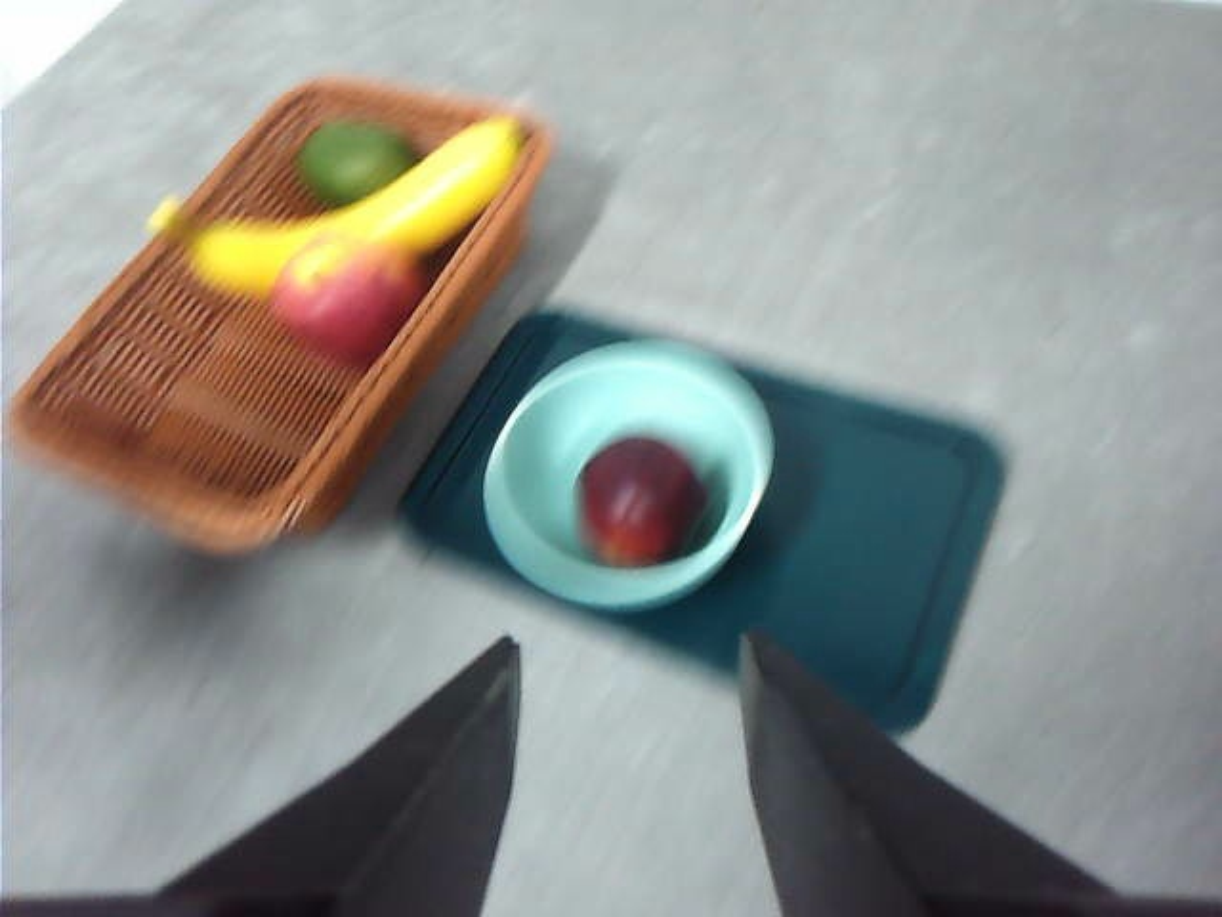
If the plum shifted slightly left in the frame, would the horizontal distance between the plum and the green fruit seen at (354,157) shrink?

Yes.

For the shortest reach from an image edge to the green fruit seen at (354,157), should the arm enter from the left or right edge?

Left.

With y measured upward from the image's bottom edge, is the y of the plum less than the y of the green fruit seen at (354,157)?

Yes.

